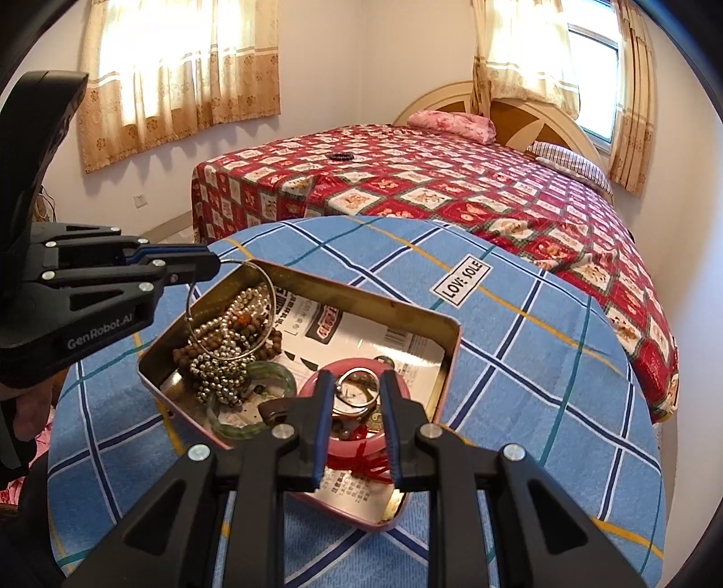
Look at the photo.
<question>Depth reading at the open metal tin at (369,298) in centimetres?</question>
<answer>About 21.8 cm.</answer>
<question>Now determine: the point at (459,212) or the blue plaid cloth at (519,362), which is farther from the camera?</question>
<answer>That's the point at (459,212).</answer>
<question>From the camera's point of view, is the red patterned cover at (452,180) more than 30 cm away? Yes or no?</question>
<answer>Yes.</answer>
<question>distance the red patterned cover at (452,180) and the open metal tin at (369,298)
[centimetres]</question>
<answer>About 54.7 cm, straight-line.</answer>
<question>Which is the closer of the two, the point at (482,353) or the point at (275,442)?</question>
<answer>It looks like the point at (275,442) is nearer.</answer>
<question>How far from the point at (294,341) is the blue plaid cloth at (519,362) in centimetres?</question>
<answer>roughly 20.1 cm</answer>
<question>Range to the point at (579,390) in centimetres?</question>
<answer>Maybe 17.8 cm.</answer>
